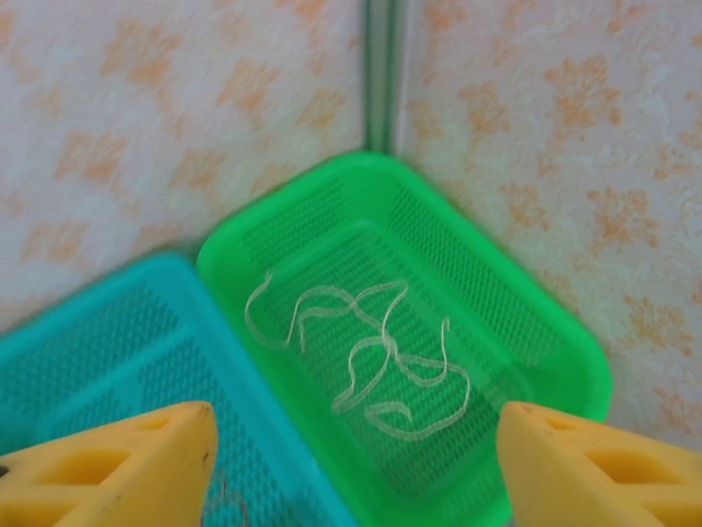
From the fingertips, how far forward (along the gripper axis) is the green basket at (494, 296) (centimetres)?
31.9 centimetres
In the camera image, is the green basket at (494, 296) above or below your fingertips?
above
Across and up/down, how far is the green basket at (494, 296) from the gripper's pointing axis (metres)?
0.145 metres right / 0.160 metres down
